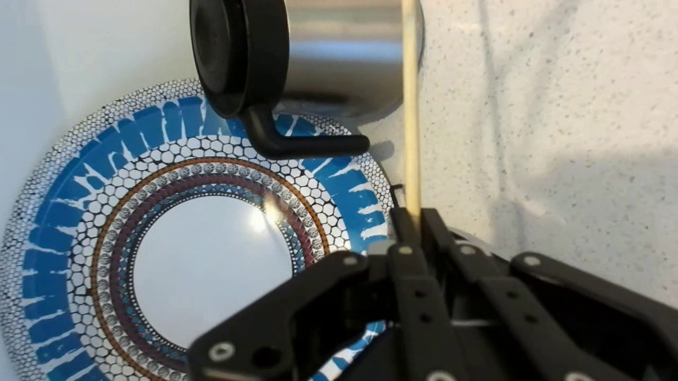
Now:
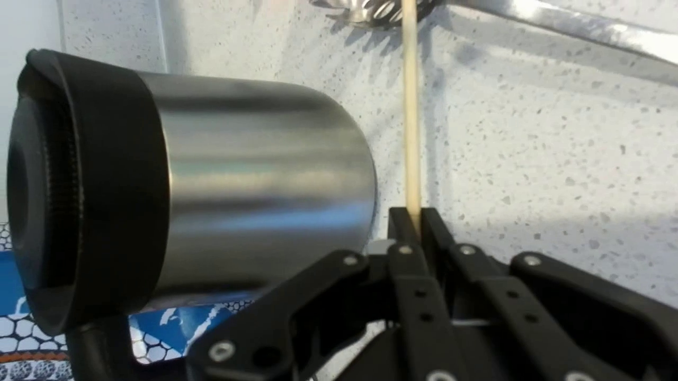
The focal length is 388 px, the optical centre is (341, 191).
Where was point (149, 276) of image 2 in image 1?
[281, 81]
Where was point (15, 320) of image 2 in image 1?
[200, 139]
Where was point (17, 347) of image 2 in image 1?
[204, 154]
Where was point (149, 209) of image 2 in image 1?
[279, 37]
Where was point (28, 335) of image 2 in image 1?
[209, 148]
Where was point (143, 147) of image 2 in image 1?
[272, 0]
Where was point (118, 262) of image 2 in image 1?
[266, 68]
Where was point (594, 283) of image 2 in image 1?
on the gripper
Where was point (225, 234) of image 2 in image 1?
[321, 58]
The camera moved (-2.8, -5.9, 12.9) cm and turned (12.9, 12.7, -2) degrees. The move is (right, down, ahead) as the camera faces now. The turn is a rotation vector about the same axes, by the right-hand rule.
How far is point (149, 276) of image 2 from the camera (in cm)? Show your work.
In image 1: (281, 81)
Lens distortion: small
Without the rotation = (281, 81) rotated by (-12.9, -12.7, 2) degrees = (195, 164)
Parallax in y = 164 − 276 = -112 px
Pixels from centre = 164 − 191 = -27 px
Depth = (focal length × move down − pixels from centre × move ahead) ÷ parallax = (388 × (-5.9) − (-27) × 12.9) ÷ (-112) = (-2289.2 − (-348.3)) ÷ (-112) = -1940.9 ÷ (-112) = 17.3 cm
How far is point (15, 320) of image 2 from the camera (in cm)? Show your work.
In image 1: (200, 139)
Lens distortion: small
Without the rotation = (200, 139) rotated by (-12.9, -12.7, 2) degrees = (94, 219)
Parallax in y = 219 − 320 = -101 px
Pixels from centre = 219 − 191 = 28 px
Depth = (focal length × move down − pixels from centre × move ahead) ÷ parallax = (388 × (-5.9) − 28 × 12.9) ÷ (-101) = (-2289.2 − 361.2) ÷ (-101) = -2650.4 ÷ (-101) = 26.2 cm
